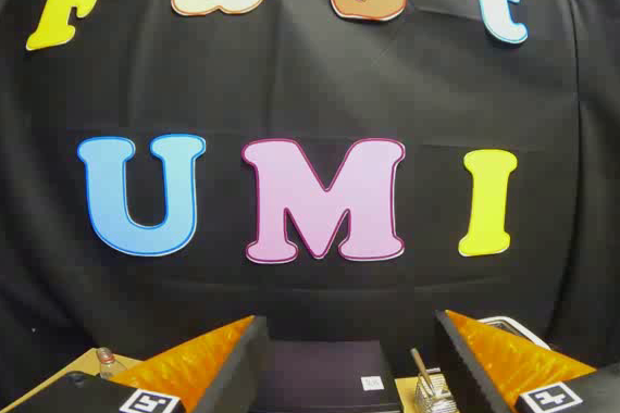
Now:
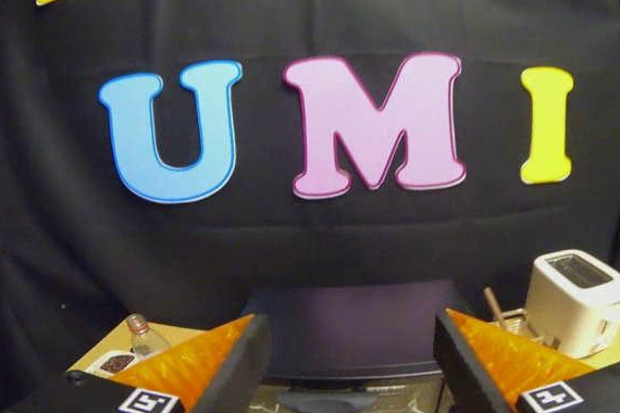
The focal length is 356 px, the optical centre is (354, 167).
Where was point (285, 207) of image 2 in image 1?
[240, 267]
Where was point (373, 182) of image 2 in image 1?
[318, 252]
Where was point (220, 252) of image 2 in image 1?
[179, 303]
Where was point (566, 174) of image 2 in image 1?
[504, 247]
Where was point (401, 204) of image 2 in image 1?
[344, 272]
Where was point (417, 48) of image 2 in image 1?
[365, 134]
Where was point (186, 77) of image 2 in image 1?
[156, 146]
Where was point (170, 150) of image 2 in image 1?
[139, 209]
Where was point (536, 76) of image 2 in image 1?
[479, 158]
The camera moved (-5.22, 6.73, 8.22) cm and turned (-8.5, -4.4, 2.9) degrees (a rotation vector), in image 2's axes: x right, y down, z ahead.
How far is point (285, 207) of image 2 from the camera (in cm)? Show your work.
Same point in image 1: (240, 267)
Lens distortion: too large to triangulate
Depth by eye ≈ 70.1 cm
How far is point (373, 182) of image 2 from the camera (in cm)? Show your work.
Same point in image 1: (318, 252)
Lens distortion: too large to triangulate
Depth by eye ≈ 70.9 cm
